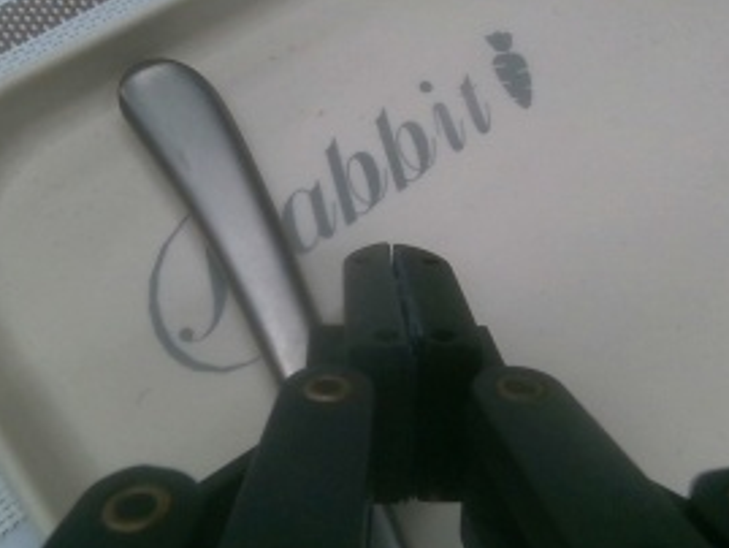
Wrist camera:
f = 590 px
- depth at the grey metal spoon handle at pixel [210, 191]: 11.0 centimetres
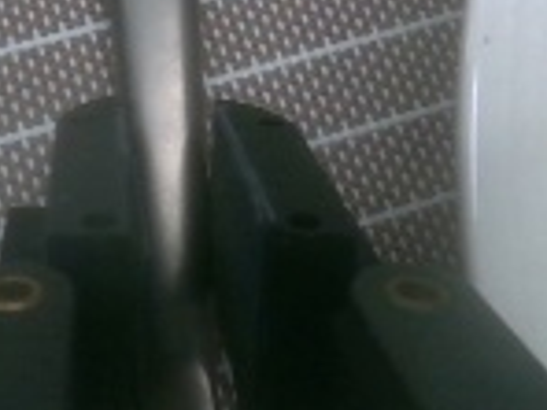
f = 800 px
- depth at the surface at [482, 179]: 8.5 centimetres
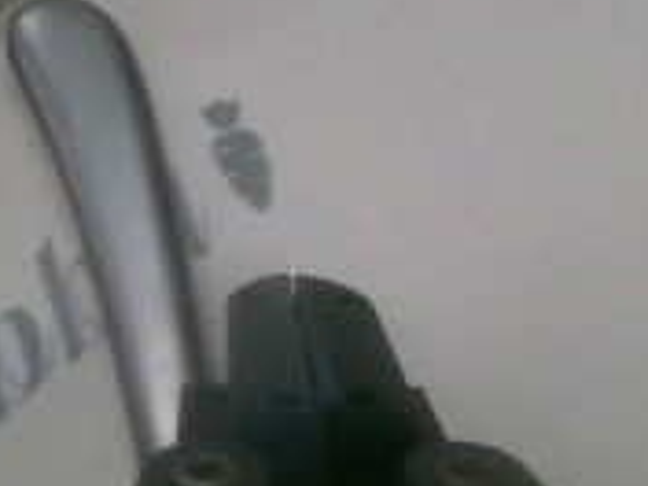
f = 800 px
- depth at the surface at [204, 392]: 8.3 centimetres
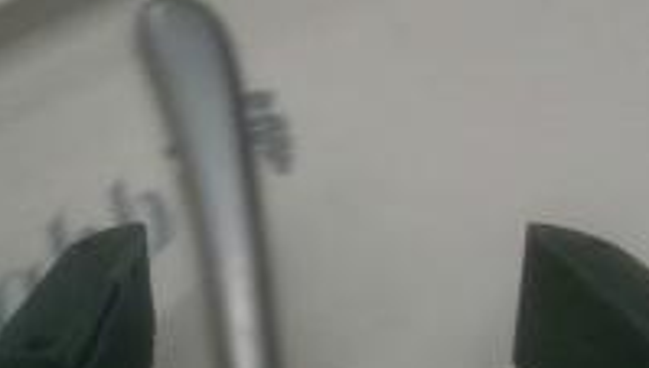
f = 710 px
- depth at the surface at [513, 102]: 16.9 centimetres
